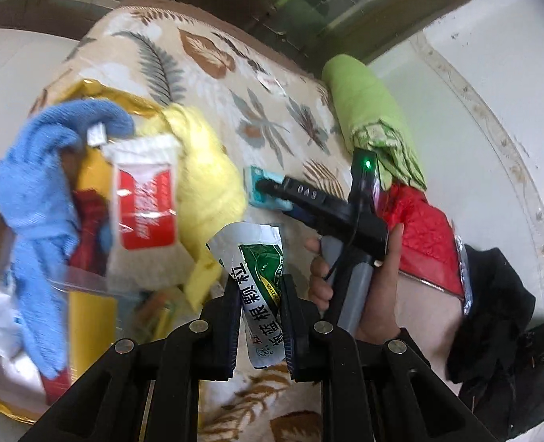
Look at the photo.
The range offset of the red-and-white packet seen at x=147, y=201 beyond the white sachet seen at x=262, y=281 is 5 cm.
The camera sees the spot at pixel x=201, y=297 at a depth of 17 cm.
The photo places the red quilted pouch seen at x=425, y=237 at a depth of 51 cm.
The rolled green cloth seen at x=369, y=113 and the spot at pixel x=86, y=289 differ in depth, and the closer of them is the spot at pixel x=86, y=289.
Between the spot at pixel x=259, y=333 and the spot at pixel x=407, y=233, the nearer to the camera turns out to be the spot at pixel x=259, y=333.
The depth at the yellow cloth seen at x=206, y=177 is 18 cm.
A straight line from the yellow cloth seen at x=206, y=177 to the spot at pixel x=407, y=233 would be 50 cm long.
